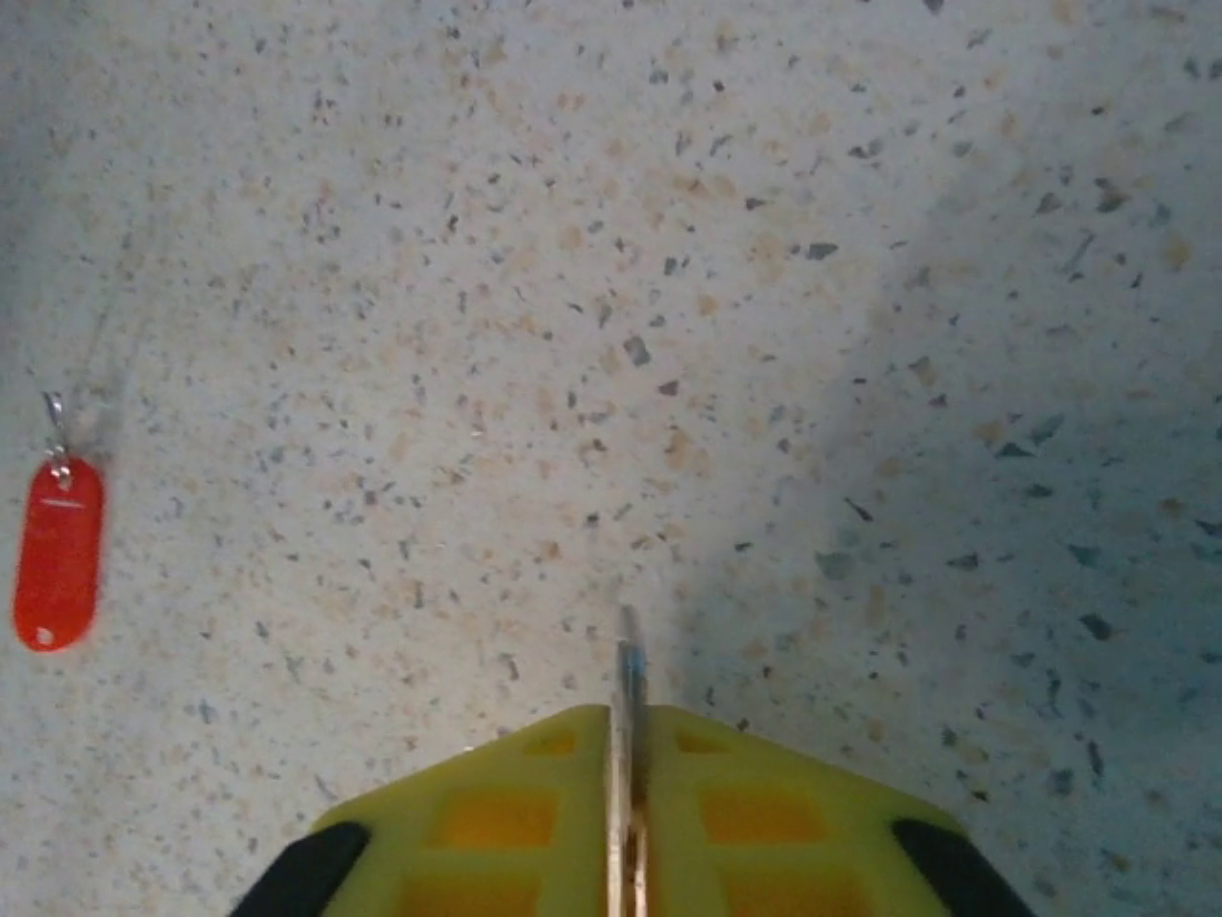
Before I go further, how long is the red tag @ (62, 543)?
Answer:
about 0.048 m
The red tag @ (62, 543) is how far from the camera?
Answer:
about 0.185 m
